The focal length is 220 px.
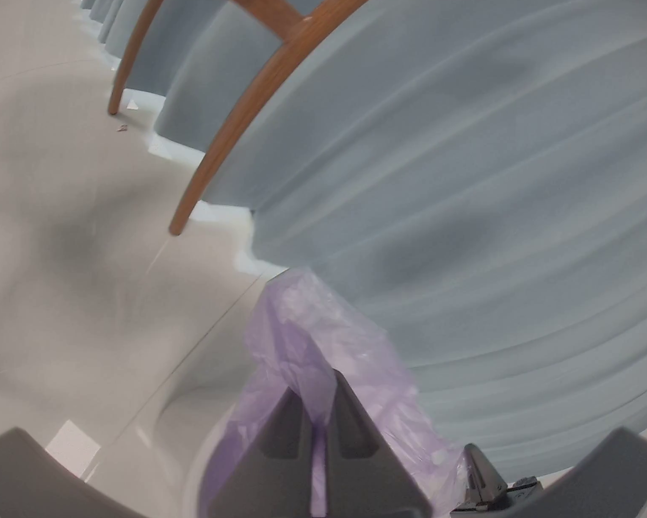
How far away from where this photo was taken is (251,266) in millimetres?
488

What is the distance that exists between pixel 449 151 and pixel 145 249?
19.69 inches

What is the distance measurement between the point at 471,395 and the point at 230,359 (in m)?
0.61

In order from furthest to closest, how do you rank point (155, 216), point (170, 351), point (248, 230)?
point (248, 230) > point (155, 216) > point (170, 351)

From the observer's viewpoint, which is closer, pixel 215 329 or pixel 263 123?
pixel 263 123

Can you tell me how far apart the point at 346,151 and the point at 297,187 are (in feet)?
0.39

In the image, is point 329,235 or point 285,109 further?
point 329,235

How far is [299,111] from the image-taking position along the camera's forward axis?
0.28m

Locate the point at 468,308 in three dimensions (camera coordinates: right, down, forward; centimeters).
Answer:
(30.0, 10.1, 40.2)

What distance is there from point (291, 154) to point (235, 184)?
0.13m

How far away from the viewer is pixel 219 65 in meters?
0.26

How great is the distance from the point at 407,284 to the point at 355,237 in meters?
0.13

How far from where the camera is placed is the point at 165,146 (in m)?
0.40

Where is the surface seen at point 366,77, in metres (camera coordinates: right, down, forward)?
(0.061, -0.248, 0.246)

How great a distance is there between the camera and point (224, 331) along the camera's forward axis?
38.0 centimetres

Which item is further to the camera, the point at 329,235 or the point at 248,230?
the point at 248,230

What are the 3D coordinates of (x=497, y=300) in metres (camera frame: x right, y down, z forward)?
(0.347, 0.082, 0.367)

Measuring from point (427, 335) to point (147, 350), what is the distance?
1.765 feet

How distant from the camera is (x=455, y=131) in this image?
8.93 inches

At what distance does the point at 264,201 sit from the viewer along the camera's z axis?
1.557ft

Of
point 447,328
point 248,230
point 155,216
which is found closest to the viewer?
point 155,216

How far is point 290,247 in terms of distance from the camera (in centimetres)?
42.8

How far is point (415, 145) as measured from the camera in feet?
0.84
